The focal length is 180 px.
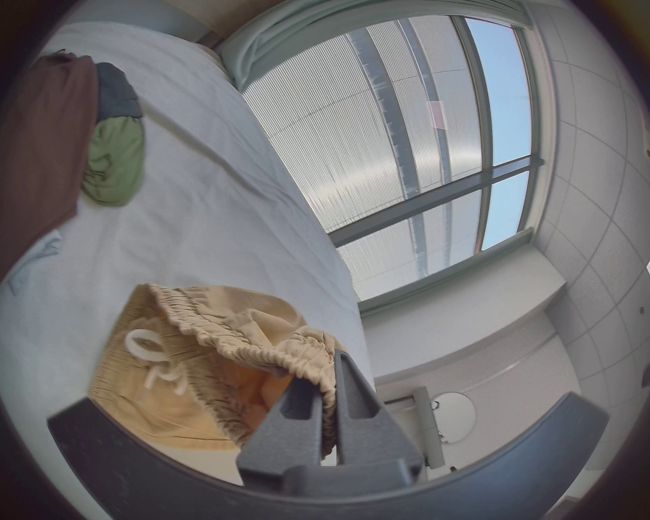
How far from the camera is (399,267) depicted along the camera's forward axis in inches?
70.78

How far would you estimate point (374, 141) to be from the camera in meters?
1.04

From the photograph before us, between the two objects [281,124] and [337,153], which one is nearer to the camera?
[281,124]

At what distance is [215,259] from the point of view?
0.28 m

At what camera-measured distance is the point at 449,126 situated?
3.128 ft

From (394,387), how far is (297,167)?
249.4 centimetres

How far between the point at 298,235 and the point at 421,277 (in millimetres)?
1802

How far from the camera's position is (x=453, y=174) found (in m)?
1.23

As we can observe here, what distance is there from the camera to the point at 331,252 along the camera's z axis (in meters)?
1.24

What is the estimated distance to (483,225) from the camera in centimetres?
151.4

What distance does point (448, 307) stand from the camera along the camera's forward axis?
168.9cm

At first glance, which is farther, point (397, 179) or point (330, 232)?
point (330, 232)

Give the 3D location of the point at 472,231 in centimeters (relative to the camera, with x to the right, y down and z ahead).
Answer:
(165.0, -33.3, 159.0)

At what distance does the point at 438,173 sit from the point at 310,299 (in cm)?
147.3

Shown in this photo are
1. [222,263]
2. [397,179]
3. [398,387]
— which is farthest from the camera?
[398,387]

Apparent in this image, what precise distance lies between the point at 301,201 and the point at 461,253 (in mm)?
1959

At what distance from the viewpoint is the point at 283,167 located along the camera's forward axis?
94.1 cm

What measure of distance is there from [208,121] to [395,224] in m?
1.43

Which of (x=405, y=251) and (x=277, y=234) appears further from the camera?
(x=405, y=251)

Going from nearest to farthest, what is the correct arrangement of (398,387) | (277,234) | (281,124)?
(277,234) → (281,124) → (398,387)

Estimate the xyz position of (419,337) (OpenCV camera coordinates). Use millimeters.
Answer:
(1022, 825, 1653)

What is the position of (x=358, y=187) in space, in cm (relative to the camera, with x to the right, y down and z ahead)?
(25.5, -55.7, 126.8)

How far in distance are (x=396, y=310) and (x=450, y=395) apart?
4.586 ft
